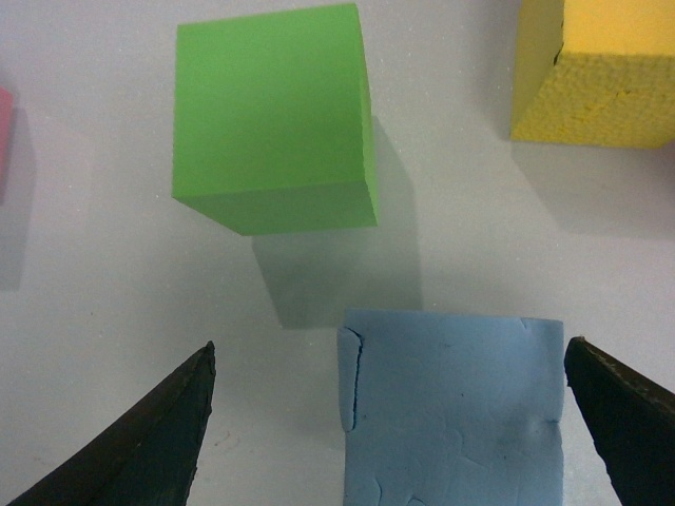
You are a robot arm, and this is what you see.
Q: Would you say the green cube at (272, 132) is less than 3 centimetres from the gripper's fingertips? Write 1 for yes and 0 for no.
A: 0
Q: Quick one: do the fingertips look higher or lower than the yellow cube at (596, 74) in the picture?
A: Lower.
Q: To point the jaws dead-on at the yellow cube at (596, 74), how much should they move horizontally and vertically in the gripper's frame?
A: Right: 0.074 metres and up: 0.054 metres.
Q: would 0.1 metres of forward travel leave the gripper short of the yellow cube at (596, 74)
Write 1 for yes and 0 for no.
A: 0
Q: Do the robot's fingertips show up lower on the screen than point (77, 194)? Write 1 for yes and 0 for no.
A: 1.
